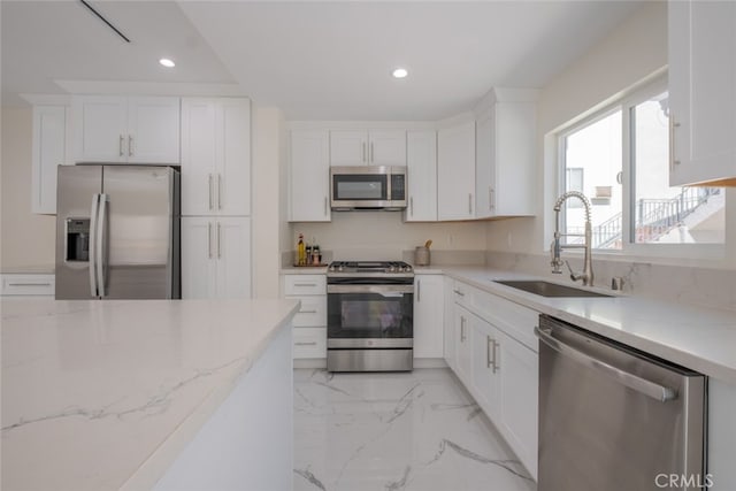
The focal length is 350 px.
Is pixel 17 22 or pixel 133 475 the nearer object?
pixel 133 475

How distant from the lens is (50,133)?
314cm

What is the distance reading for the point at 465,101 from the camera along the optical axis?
9.46ft

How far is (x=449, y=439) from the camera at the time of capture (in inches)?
78.8

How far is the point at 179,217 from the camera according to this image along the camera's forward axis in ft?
9.66

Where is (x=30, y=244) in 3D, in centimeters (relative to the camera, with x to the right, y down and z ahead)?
(-335, -1, 347)

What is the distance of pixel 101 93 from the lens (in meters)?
2.89

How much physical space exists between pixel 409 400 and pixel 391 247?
158 centimetres

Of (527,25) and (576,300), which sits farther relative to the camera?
(527,25)

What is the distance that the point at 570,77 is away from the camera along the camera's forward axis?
7.36ft

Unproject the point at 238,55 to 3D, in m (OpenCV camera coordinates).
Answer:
(-0.80, -1.17, 2.15)

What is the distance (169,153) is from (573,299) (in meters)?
3.11

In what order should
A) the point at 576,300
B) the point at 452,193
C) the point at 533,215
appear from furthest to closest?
the point at 452,193
the point at 533,215
the point at 576,300

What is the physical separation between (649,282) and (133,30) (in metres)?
3.16

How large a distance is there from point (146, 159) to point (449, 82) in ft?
8.27

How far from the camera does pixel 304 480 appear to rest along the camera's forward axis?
1.68 meters

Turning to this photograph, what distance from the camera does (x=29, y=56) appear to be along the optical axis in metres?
2.49

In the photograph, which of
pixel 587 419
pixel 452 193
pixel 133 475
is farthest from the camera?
pixel 452 193

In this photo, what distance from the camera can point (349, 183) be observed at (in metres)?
3.26

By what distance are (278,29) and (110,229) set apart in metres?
2.01

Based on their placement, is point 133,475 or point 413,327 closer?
point 133,475

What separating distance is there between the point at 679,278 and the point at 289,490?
1791 mm

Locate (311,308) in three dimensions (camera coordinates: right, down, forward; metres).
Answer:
(-0.50, 0.55, 3.05)
